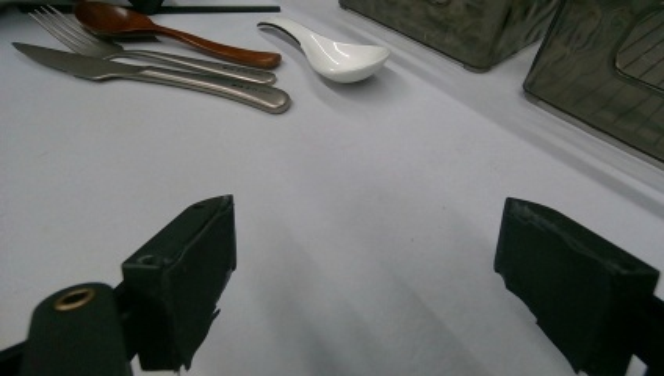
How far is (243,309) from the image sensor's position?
0.414 feet

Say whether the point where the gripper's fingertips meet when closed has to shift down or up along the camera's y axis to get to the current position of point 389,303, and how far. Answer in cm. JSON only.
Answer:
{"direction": "down", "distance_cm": 3.6}

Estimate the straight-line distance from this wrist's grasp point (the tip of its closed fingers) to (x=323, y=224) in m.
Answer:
0.040

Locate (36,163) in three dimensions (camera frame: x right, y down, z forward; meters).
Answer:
(-0.160, -0.013, 0.183)

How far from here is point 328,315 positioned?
0.123 m

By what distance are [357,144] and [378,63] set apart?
55mm

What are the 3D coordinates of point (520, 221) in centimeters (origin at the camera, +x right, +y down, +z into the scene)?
(4.8, 0.9, 8.6)

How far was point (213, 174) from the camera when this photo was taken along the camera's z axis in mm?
171

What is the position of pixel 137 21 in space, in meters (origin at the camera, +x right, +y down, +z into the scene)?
(-0.150, -0.129, 0.261)

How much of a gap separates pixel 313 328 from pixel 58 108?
215 millimetres

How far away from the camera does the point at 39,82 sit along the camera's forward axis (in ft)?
0.771

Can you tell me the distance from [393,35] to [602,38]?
0.134 metres

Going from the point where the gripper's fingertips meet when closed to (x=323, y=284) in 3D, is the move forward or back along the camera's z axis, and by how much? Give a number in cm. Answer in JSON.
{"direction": "forward", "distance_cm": 1.9}

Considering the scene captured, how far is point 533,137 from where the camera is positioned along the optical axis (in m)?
0.178

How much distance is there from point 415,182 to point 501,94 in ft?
0.299

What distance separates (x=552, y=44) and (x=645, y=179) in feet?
0.259

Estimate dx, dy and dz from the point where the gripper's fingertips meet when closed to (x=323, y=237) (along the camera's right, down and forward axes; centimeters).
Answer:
(-1.2, 1.4, 3.2)

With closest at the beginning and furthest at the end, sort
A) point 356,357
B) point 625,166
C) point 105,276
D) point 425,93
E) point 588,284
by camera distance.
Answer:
point 588,284, point 356,357, point 105,276, point 625,166, point 425,93

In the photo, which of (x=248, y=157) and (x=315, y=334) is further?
(x=248, y=157)

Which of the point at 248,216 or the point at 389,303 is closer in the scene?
the point at 389,303

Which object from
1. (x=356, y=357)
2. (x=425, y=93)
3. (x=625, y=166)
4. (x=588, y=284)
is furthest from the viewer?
(x=425, y=93)

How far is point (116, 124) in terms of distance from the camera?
20.1 cm

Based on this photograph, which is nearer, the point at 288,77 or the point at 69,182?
the point at 69,182

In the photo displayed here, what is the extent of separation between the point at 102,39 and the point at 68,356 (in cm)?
29.0

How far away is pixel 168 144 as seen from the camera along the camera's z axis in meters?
0.188

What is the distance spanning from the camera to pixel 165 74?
0.737ft

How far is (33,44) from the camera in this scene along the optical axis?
25.5cm
